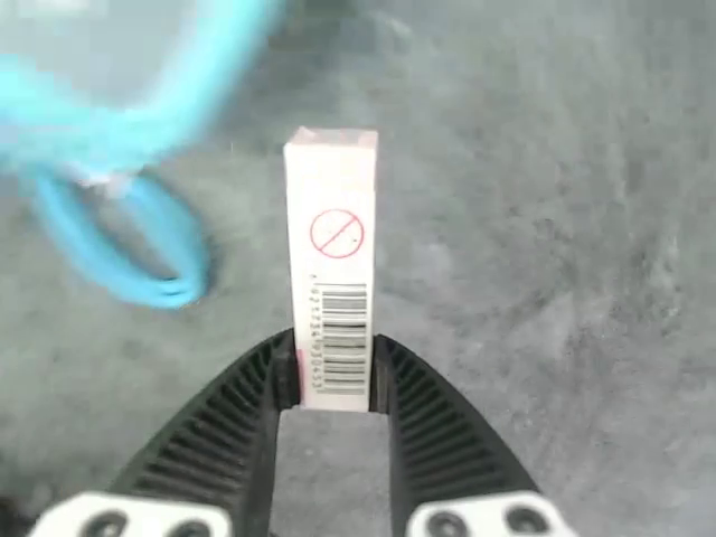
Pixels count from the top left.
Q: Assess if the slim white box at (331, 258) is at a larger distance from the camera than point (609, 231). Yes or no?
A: no
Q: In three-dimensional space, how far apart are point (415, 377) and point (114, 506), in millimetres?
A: about 63 millimetres
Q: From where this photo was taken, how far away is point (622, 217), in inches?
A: about 8.3 inches
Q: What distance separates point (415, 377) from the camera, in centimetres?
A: about 11.2 centimetres
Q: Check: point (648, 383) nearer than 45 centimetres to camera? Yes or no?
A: yes
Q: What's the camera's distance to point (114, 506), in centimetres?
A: about 7.1 centimetres
